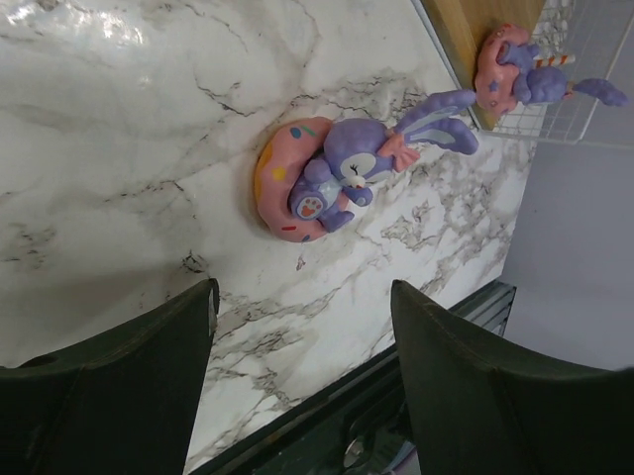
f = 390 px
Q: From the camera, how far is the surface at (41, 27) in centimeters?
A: Approx. 11.0 centimetres.
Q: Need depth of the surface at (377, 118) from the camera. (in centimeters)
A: Approx. 23.7 centimetres.
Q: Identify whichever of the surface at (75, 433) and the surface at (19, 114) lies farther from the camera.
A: The surface at (19, 114).
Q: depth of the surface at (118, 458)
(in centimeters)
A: Approx. 7.7 centimetres.
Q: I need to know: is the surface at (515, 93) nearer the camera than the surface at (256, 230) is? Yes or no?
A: No.
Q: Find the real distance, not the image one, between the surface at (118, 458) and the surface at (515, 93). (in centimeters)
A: Approx. 30.0 centimetres.
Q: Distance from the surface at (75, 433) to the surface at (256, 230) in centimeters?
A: Approx. 13.5 centimetres.
